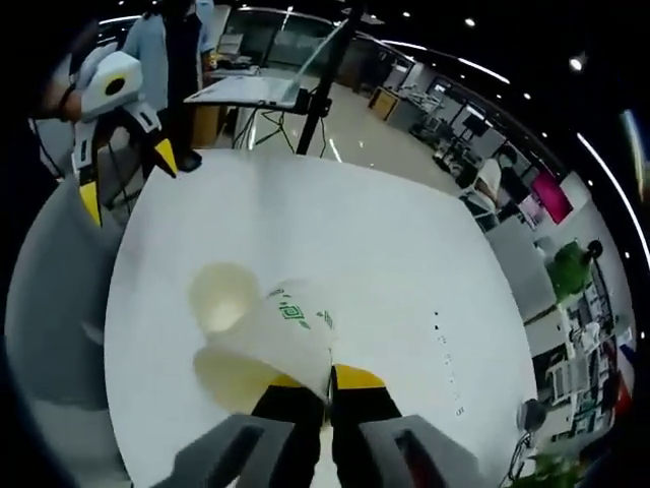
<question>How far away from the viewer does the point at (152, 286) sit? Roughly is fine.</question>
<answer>Approximately 0.24 m</answer>
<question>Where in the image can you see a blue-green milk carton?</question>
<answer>Blue-green milk carton not visible</answer>
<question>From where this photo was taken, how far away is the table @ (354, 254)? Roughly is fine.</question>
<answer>Approximately 0.41 m</answer>
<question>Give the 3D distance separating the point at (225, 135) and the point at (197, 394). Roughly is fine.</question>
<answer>Approximately 2.12 m</answer>
